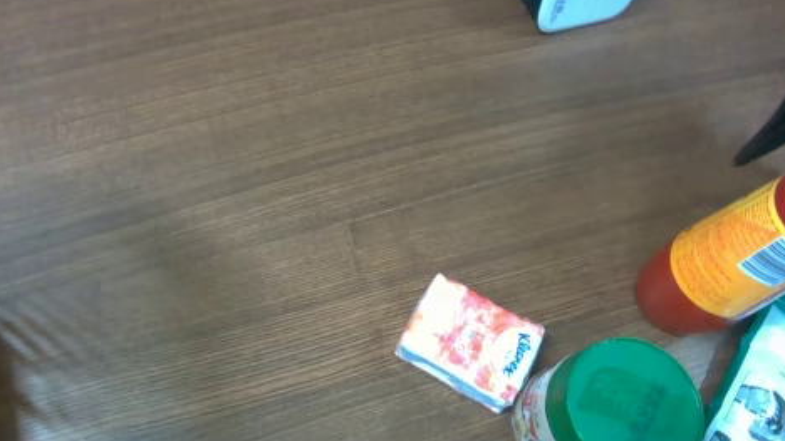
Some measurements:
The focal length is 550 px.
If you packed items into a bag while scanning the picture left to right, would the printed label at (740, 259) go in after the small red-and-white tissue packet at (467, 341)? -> Yes
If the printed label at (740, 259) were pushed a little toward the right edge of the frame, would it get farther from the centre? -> Yes
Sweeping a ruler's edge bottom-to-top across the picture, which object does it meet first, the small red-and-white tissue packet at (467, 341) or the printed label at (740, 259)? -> The small red-and-white tissue packet
